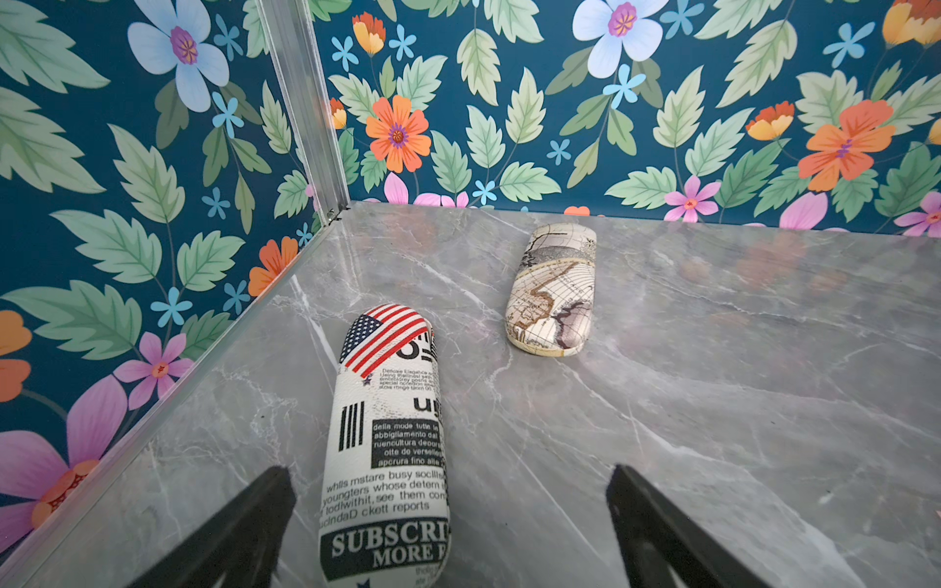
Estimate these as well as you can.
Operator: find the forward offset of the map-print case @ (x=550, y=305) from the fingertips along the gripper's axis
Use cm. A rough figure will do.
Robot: Looks like 14 centimetres.
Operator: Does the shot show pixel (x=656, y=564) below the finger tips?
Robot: Yes.
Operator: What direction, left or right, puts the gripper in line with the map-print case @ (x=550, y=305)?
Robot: Confirmed: right.
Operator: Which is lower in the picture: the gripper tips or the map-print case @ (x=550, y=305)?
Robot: In the picture, the gripper tips appear lower than the map-print case @ (x=550, y=305).
